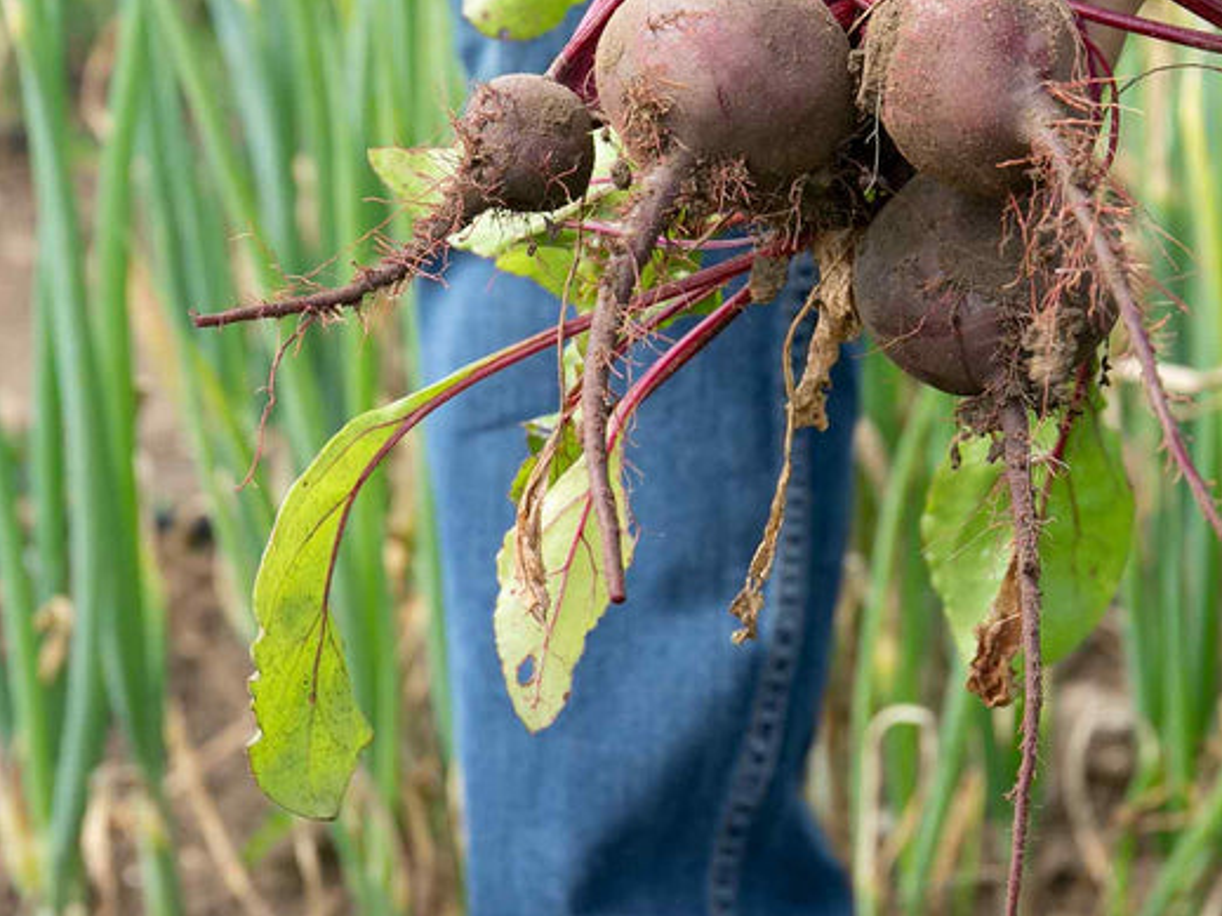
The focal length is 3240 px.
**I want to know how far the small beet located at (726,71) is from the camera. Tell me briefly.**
Looks like 64.0 cm.

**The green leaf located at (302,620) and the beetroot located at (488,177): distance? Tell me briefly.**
Just about 10.2 cm.

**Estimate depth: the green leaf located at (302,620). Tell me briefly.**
It's 67.9 cm away.

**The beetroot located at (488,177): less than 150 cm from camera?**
yes

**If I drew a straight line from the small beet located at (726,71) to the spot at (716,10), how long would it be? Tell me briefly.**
About 1.3 cm.

